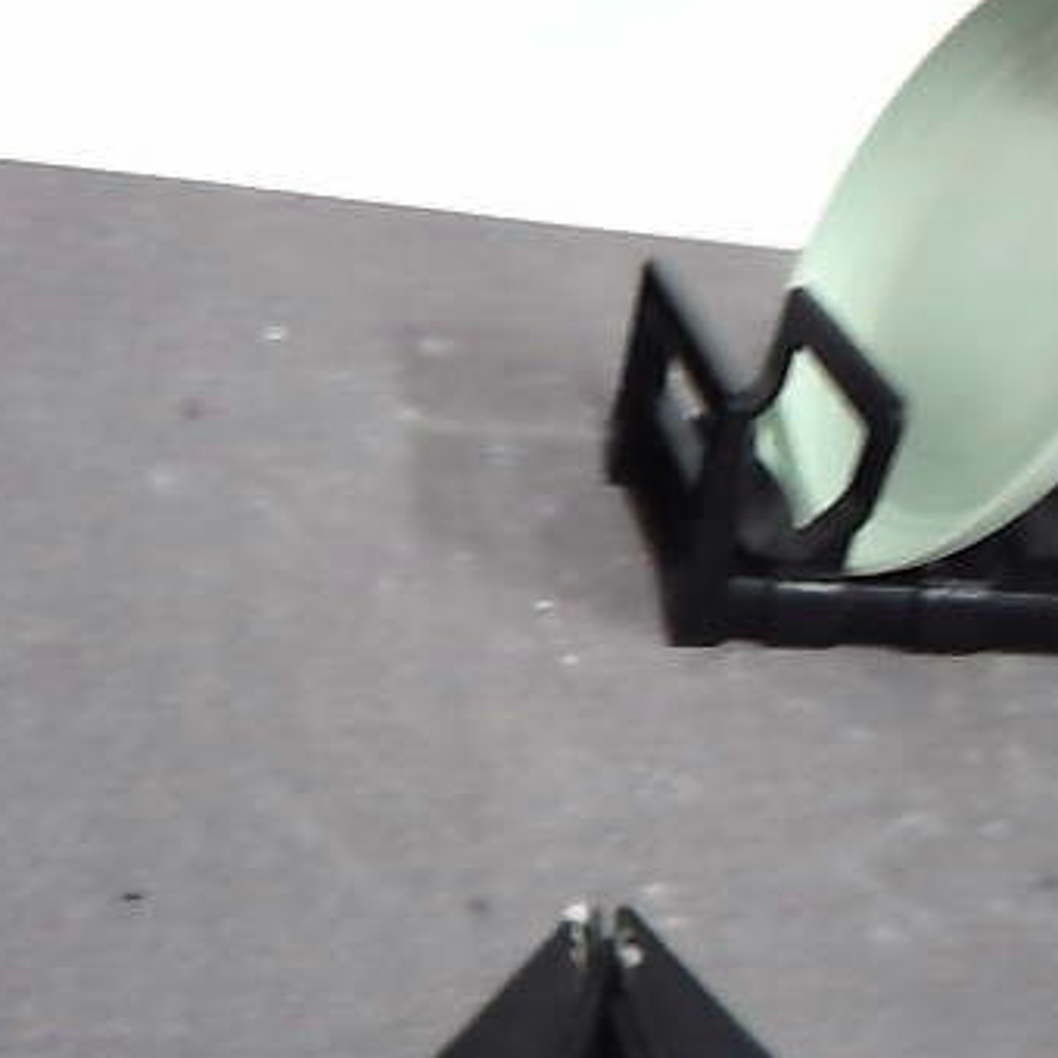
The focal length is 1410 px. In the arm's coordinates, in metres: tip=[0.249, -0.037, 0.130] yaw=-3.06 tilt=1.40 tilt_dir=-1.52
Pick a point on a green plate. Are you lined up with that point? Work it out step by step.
Green plate: at (1009, 247)
Spot straight below the gripper: below the image
Error right in the image ≈ 0.132 m
Error up in the image ≈ 0.360 m
Image right, in the arm's axes = (cos(yaw), sin(yaw)) = (cos(-3.06), sin(-3.06)) = (-0.997, -0.082)
Image up, in the arm's axes = (-sin(yaw), cos(yaw)) = (0.082, -0.997)
Move = error right · image right + error up · image up = 0.132 · (-0.997, -0.082) + 0.360 · (0.082, -0.997) = (-0.102, -0.370) m
New position = tip + move = (0.249, -0.037) + (-0.102, -0.370) = (0.147, -0.407) m
Length of the move = √((-0.102)² + (-0.370)²) = 0.384 m
Lined up (within 0.02 m)? 0.384 ≥ 0.02, so no
